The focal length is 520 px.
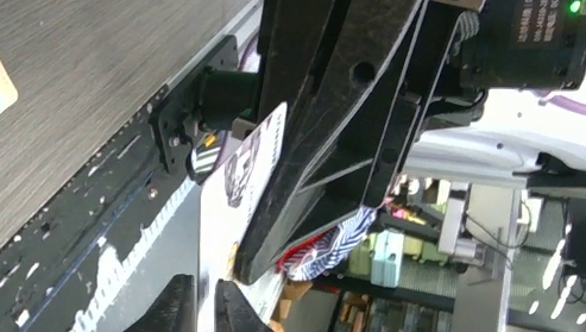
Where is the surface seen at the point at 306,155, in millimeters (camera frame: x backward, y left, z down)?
(-177, -4, -3)

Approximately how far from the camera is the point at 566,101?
0.41 meters

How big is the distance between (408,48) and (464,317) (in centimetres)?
91.2

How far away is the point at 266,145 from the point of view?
0.528ft

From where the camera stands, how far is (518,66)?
0.26 m

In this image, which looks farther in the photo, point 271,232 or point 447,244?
point 447,244

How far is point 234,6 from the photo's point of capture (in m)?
0.63

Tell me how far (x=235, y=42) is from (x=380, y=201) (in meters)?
0.43

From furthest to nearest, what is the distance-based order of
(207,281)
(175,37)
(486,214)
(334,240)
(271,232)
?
(486,214) → (334,240) → (175,37) → (271,232) → (207,281)

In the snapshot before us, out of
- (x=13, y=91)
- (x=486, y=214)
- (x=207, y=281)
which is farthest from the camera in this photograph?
(x=486, y=214)

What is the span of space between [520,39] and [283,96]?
127 mm

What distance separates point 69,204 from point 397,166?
252 millimetres

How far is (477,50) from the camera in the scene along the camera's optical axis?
26.1 centimetres

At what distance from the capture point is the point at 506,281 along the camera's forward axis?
3.165 feet

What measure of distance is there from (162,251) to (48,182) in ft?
0.63

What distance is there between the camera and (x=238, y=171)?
0.14 metres

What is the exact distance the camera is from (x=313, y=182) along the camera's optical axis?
0.19 meters

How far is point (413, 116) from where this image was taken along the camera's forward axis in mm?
212

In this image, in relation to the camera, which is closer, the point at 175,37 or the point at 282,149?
the point at 282,149

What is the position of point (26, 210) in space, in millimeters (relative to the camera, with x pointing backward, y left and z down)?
(-317, 176, 28)

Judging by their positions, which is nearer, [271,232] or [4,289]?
[271,232]

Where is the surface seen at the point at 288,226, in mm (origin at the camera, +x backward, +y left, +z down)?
(-188, 2, 22)

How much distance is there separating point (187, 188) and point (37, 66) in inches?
10.04
